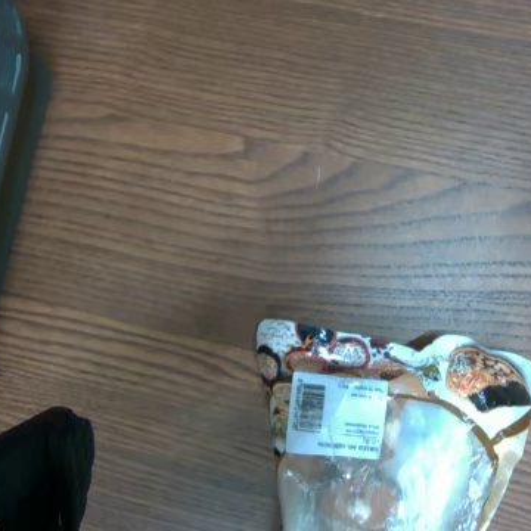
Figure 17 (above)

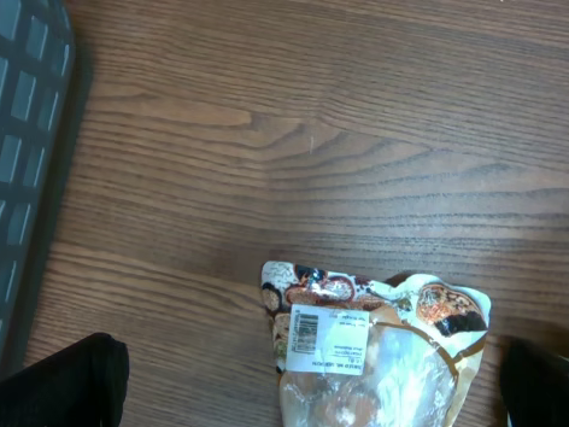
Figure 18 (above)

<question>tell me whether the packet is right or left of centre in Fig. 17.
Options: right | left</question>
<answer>right</answer>
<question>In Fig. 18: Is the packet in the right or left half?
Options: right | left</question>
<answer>right</answer>
